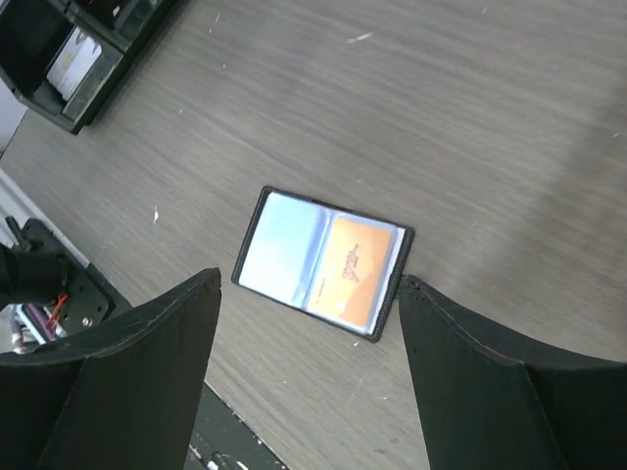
The along-axis distance from the fingertips to the yellowish-orange card marked VIP works out to 12.2cm.
Relative to the jaws, the side-to-side position of the yellowish-orange card marked VIP is 3.8cm right.
With respect to the gripper tips, the lateral displacement of the card holder seen at x=325, y=259 is 1.2cm right.
